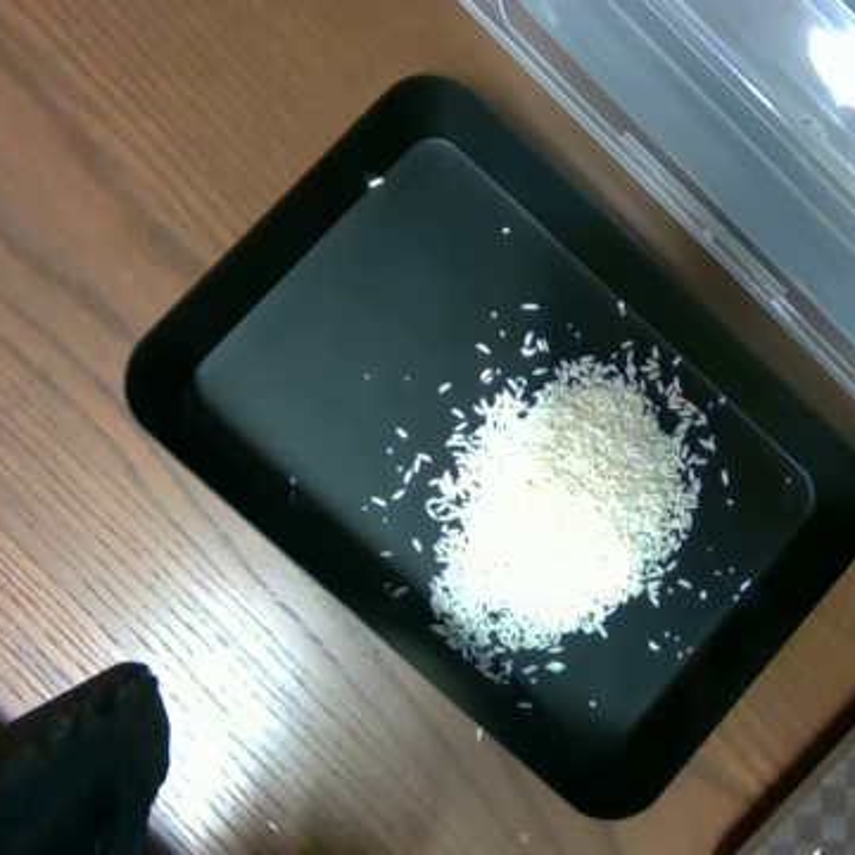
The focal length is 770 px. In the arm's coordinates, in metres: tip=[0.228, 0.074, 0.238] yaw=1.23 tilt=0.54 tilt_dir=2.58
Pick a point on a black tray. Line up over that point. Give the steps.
Black tray: pixel (431, 233)
Going straight down, the gripper lands at: (442, 542)
Gap right in the picture ≈ -0.008 m
Gap up in the picture ≈ 0.138 m
Picture right, in the arm's axes = (cos(yaw), sin(yaw)) = (cos(1.23), sin(1.23)) = (0.334, 0.942)
Picture up, in the arm's axes = (-sin(yaw), cos(yaw)) = (-0.942, 0.334)
Move = gap right · picture right + gap up · picture up = -0.008 · (0.334, 0.942) + 0.138 · (-0.942, 0.334) = (-0.133, 0.039) m
Goal = tip + move = (0.228, 0.074) + (-0.133, 0.039) = (0.095, 0.113) m
Distance to move = √((-0.133)² + 0.039²) = 0.139 m
Lined up to begin with (within 0.02 m)? 0.139 ≥ 0.02, so no
